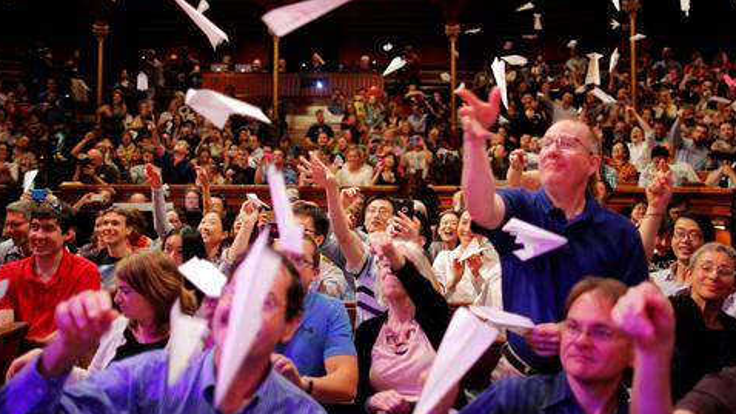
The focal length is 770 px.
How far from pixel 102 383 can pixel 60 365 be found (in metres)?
0.17

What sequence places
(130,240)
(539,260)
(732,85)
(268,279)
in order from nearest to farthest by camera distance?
(268,279) → (539,260) → (130,240) → (732,85)

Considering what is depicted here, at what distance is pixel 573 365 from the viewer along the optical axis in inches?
59.1

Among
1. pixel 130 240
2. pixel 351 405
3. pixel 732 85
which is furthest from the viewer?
pixel 732 85

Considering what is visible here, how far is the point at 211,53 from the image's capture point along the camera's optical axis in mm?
15345

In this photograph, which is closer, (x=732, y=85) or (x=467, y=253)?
(x=467, y=253)

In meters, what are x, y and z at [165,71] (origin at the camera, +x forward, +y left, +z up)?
(13.04, 3.39, 2.27)

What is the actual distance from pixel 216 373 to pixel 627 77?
10.3 metres

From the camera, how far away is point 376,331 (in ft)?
8.87

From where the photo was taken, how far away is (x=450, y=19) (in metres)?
12.3

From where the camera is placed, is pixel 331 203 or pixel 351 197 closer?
pixel 331 203

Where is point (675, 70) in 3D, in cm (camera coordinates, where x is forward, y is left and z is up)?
(1036, -419, 187)

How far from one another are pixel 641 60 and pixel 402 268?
10.2 metres

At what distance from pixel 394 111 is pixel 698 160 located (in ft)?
16.3

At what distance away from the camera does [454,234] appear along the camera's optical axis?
4895mm

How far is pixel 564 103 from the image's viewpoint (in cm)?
964

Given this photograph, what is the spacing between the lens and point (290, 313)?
1.61 meters

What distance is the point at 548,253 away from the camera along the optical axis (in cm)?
209

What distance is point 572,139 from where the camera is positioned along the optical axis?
2134 millimetres

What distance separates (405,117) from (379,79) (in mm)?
1724

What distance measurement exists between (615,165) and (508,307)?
18.6 ft

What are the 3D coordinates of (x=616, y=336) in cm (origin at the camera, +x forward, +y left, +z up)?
(150, -49, -26)

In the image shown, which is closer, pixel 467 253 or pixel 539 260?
pixel 539 260
